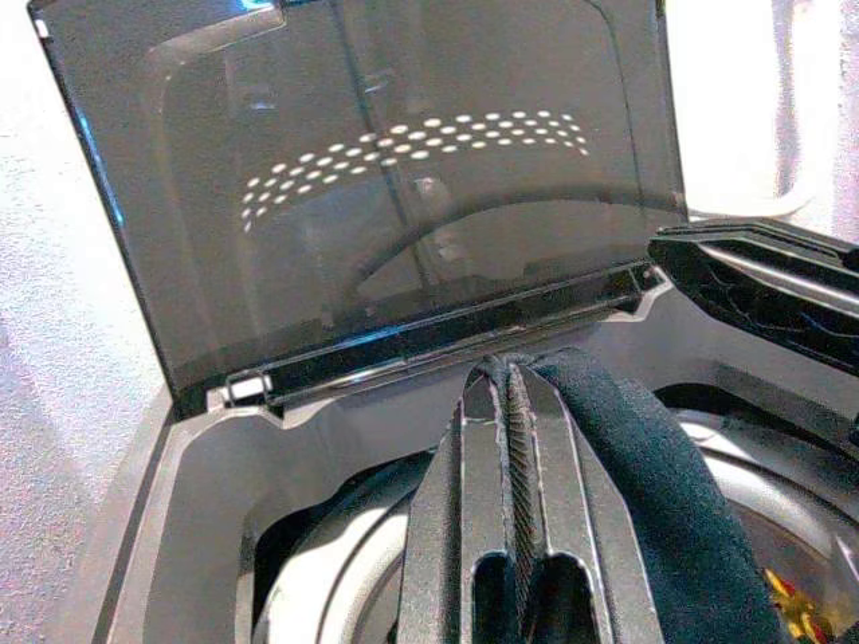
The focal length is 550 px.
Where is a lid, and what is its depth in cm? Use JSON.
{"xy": [326, 173], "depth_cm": 38.5}
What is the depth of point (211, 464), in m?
0.338
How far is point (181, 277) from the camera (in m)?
0.368
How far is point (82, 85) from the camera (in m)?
0.327
